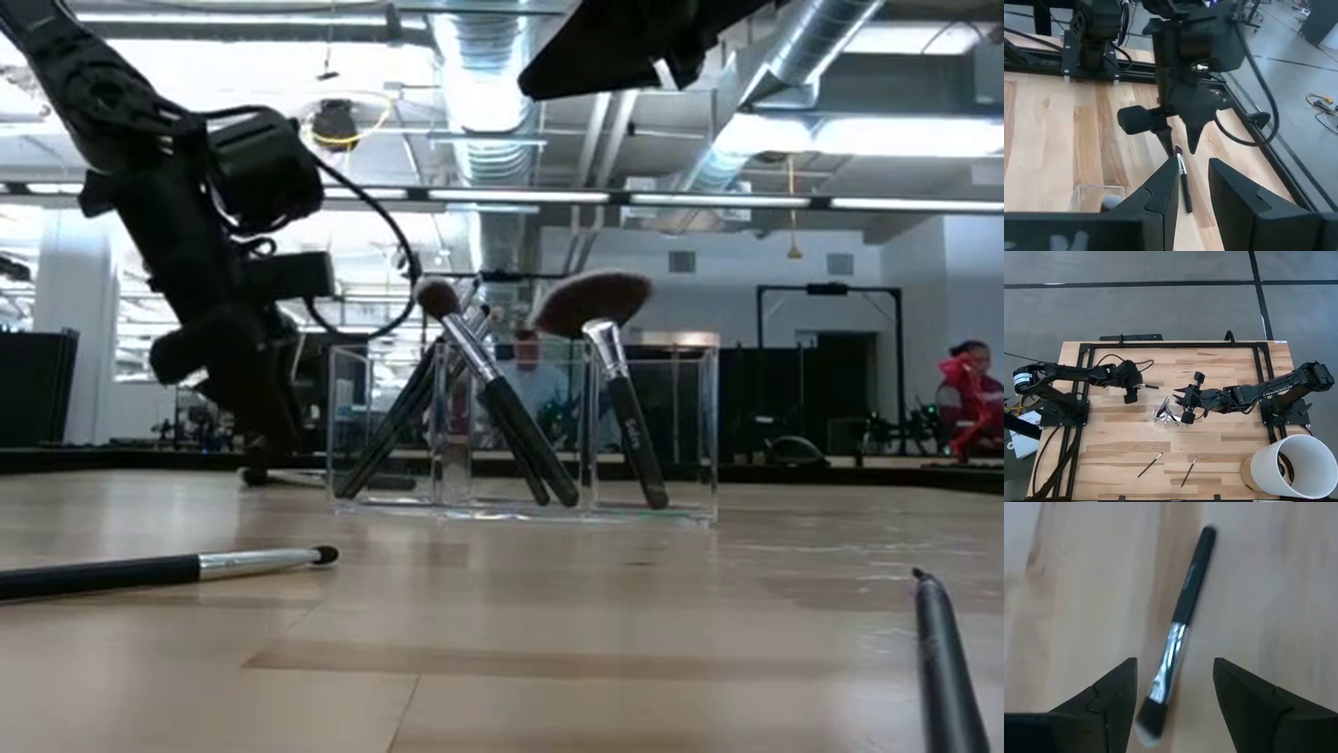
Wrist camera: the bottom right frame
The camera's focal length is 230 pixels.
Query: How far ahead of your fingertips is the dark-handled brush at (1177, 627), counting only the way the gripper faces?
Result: About 3.7 cm.
